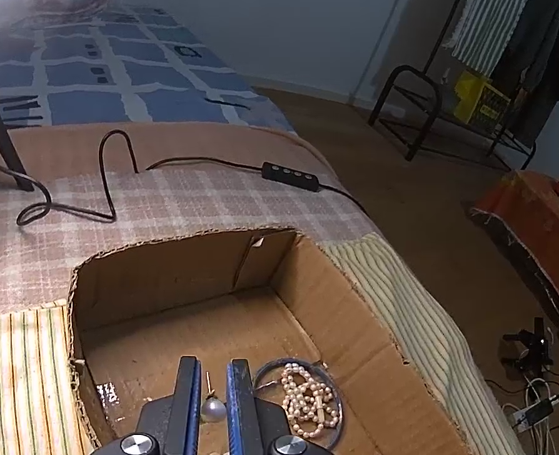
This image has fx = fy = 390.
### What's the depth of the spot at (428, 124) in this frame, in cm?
Around 162.6 centimeters

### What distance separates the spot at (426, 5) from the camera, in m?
Around 1.798 meters

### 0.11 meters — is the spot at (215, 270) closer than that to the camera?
Nope

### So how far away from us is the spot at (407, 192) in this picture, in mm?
Around 1465 millimeters

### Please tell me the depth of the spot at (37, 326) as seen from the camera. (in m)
Around 0.208 meters

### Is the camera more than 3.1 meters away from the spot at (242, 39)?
Nope

